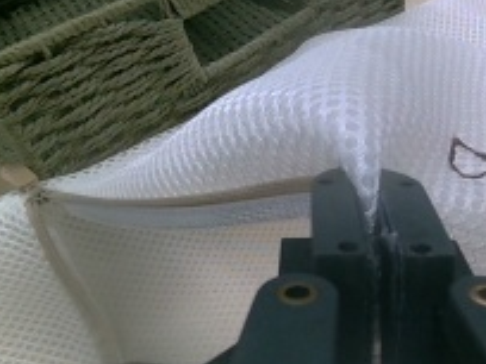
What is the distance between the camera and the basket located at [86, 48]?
23.6 centimetres
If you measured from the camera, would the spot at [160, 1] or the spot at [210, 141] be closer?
the spot at [210, 141]
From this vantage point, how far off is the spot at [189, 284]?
16.6 centimetres
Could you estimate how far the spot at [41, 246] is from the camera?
17.0 centimetres
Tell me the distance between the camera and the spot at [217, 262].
16.4 centimetres
